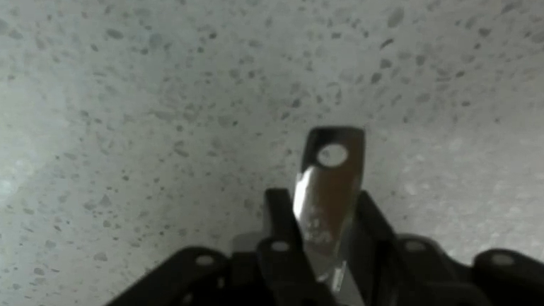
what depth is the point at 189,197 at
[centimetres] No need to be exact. 19 centimetres or so.
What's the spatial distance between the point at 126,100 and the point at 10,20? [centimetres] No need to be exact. 4 centimetres or so.
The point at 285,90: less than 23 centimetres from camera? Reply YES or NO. YES
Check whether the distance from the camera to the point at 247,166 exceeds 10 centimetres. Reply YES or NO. YES
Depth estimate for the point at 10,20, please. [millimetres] Around 147 millimetres.
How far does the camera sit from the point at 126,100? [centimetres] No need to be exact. It's 17 centimetres away.
